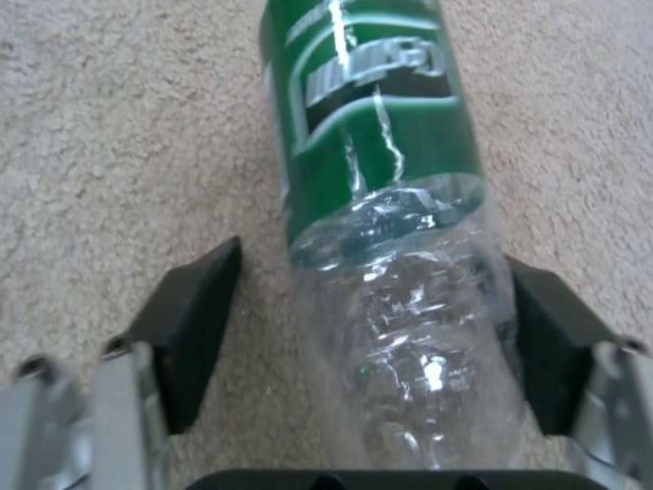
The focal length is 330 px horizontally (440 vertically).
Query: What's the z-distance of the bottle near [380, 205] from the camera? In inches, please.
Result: 3.7 in.
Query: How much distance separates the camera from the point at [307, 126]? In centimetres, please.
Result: 10.0 cm.
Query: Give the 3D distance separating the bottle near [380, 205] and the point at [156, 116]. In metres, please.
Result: 0.103 m.
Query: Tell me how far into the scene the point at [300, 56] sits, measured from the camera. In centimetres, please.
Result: 10.1 cm.
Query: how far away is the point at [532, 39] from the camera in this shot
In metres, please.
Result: 0.164 m.
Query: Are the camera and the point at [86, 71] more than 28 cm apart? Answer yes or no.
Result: No.
